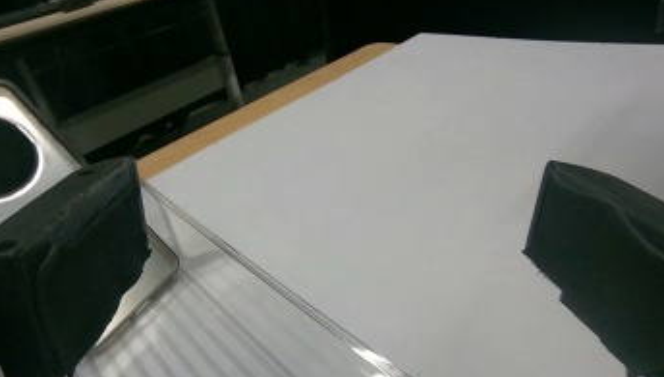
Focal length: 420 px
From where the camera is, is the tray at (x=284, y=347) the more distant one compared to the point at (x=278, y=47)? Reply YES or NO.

NO

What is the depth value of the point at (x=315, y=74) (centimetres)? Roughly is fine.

65 centimetres

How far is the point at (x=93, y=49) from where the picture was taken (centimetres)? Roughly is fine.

169 centimetres

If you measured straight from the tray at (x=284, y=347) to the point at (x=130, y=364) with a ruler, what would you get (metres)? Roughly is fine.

0.09 metres

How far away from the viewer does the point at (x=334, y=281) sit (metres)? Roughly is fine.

0.27 metres

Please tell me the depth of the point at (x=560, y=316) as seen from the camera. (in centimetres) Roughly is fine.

23 centimetres

